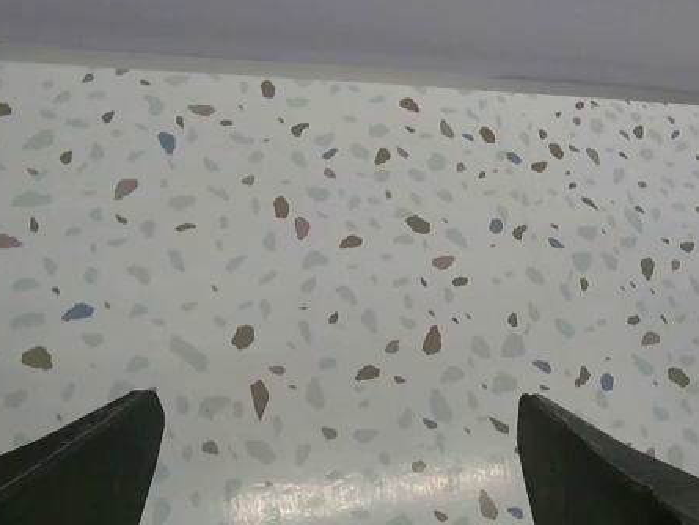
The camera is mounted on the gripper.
In camera coordinates, the point at (x=91, y=524) has a depth of 11 cm.
From the camera's viewpoint, the closer of the point at (x=305, y=32) and the point at (x=512, y=406) is the point at (x=512, y=406).
The camera is separated from the point at (x=189, y=407) by 40 cm.
Given the point at (x=256, y=436) and the point at (x=325, y=65), the farther one from the lens is the point at (x=325, y=65).
The camera sees the point at (x=530, y=124) at a depth of 59 cm.
Taking depth into account, the point at (x=512, y=406) and the point at (x=189, y=407) are 23 cm apart.
From the point at (x=305, y=32) to the point at (x=256, y=436) it is 34 cm.
